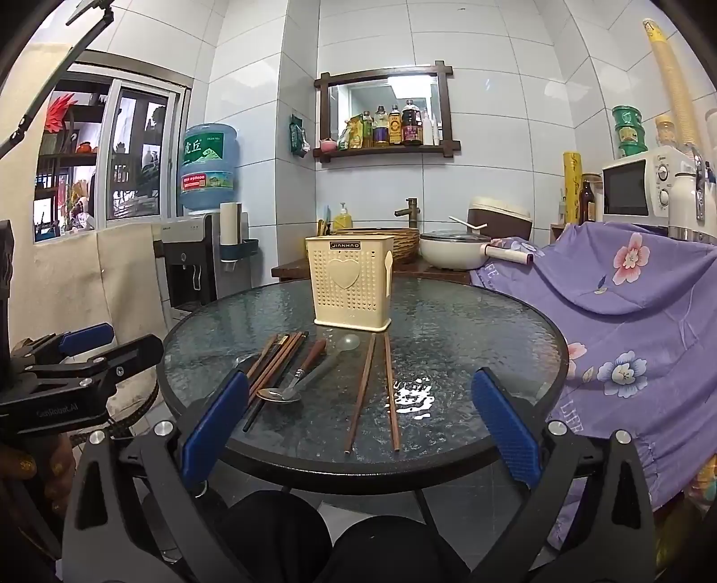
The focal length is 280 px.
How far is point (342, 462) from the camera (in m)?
0.190
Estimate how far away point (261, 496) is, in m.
0.290
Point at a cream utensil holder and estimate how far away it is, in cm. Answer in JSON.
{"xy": [349, 266], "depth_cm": 44.8}
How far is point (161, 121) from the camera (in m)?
0.926
